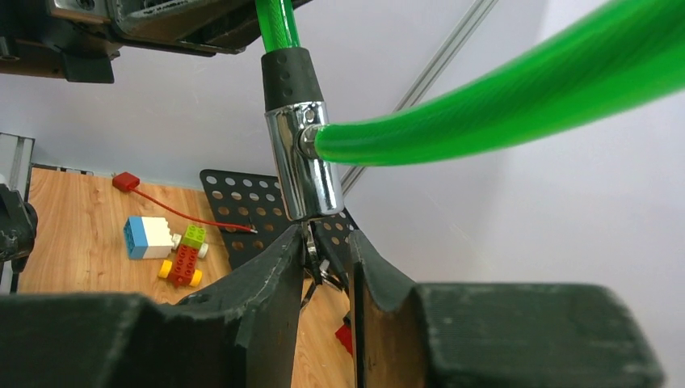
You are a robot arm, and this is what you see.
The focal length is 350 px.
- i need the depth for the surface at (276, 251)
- 4.4 inches.
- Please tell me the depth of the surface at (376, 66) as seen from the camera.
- 32.4 inches.
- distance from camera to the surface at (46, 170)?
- 22.7 inches.
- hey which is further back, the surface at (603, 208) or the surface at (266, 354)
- The surface at (603, 208).
